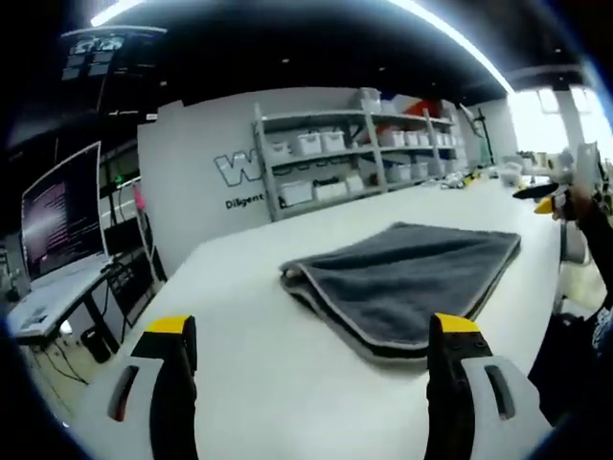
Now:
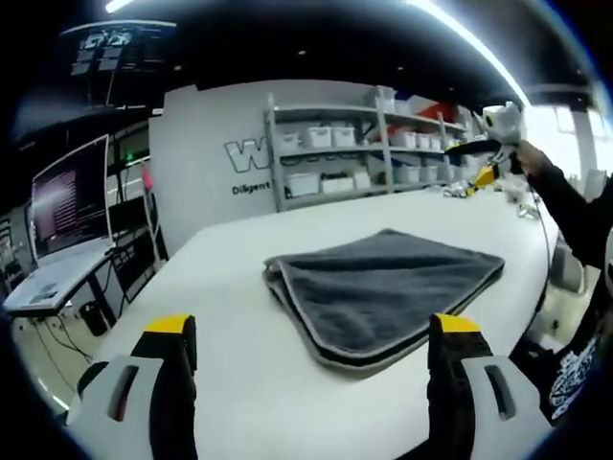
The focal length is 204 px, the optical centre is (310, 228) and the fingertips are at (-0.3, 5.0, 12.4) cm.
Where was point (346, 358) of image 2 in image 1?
[408, 351]
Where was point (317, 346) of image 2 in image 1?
[368, 345]
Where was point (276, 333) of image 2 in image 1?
[308, 337]
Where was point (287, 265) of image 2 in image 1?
[310, 268]
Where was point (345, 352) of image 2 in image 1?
[407, 345]
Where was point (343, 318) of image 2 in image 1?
[388, 312]
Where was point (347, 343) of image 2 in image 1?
[403, 336]
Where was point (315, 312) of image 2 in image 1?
[355, 311]
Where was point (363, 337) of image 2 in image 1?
[414, 328]
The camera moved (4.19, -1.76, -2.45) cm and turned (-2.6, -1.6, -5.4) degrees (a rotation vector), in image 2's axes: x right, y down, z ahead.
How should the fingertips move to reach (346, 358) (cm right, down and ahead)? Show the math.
Same point in image 1: (408, 351)
Lens distortion: too large to triangulate
Depth by eye ~ 15.9 cm
Right of the camera ~ 3.3 cm
Down from the camera ~ 12.0 cm
Offset = (right, down, depth) - fingertips = (3.3, 12.0, 15.9) - (-0.3, 5.0, 12.4) = (3.6, 7.0, 3.5) cm
Between the fingers? no
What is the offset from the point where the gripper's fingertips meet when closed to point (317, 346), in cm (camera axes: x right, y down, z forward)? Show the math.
Same point in image 1: (368, 345)
Lens distortion: too large to triangulate
Depth by eye ~ 19.0 cm
Right of the camera ~ 0.8 cm
Down from the camera ~ 12.4 cm
Offset = (right, down, depth) - fingertips = (0.8, 12.4, 19.0) - (-0.3, 5.0, 12.4) = (1.1, 7.4, 6.6) cm
Between the fingers? no
